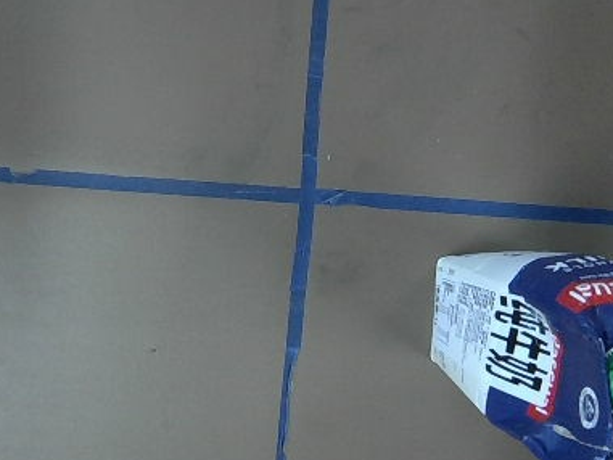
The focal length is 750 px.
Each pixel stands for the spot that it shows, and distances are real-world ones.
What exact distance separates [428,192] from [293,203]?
0.090 m

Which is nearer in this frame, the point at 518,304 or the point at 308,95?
the point at 518,304

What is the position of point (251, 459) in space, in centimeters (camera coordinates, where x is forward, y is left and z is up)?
(50.8, 3.7, -15.7)

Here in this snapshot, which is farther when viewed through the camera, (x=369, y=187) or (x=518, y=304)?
(x=369, y=187)

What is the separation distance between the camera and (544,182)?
50.4 centimetres

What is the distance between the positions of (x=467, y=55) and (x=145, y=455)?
1.118 ft

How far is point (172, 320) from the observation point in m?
0.492

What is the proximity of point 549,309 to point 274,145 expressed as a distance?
0.208 metres

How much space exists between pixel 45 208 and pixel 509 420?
30.7cm

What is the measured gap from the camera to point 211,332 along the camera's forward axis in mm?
496

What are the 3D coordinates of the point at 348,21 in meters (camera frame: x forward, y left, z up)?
(0.480, -0.026, 0.133)

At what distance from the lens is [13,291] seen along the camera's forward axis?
1.579ft

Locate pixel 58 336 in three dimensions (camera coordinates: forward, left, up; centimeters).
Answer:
(48.7, 16.4, -7.1)

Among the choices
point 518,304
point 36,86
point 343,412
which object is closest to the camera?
point 518,304

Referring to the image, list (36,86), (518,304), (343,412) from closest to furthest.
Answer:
(518,304) < (36,86) < (343,412)

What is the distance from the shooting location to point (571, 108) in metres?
0.500

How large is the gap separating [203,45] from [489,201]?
8.38 inches

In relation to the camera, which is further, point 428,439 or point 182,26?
point 428,439

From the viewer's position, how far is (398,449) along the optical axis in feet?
1.695

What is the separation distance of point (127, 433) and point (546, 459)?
278 millimetres

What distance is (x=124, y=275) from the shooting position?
1.595 ft

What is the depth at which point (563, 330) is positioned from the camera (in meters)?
0.347

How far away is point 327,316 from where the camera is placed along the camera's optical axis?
0.502 meters
